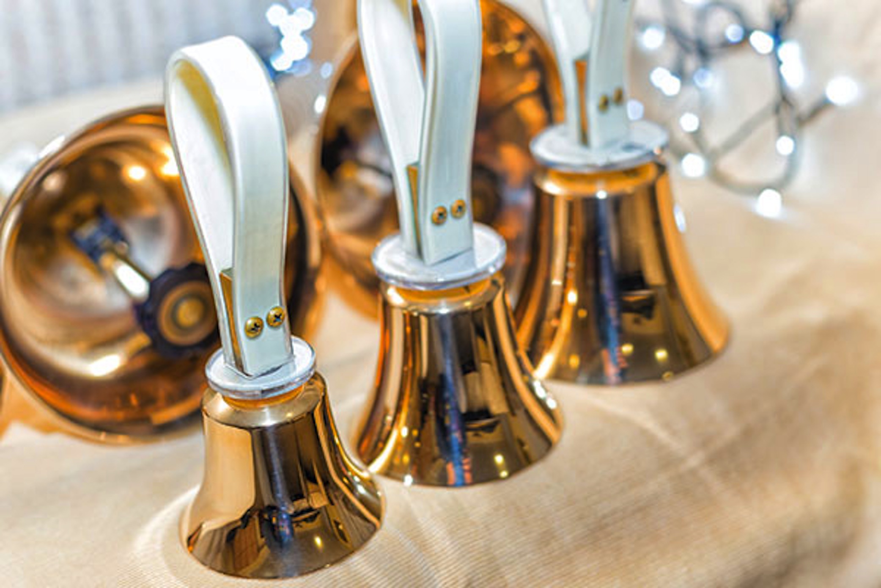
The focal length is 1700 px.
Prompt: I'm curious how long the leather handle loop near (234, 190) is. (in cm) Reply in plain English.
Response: Taking its longest dimension, the leather handle loop near (234, 190) measures about 12.5 cm.

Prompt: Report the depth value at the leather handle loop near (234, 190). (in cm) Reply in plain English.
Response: In this image, the depth of the leather handle loop near (234, 190) is roughly 62.1 cm.

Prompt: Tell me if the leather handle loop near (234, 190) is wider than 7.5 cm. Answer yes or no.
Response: No.

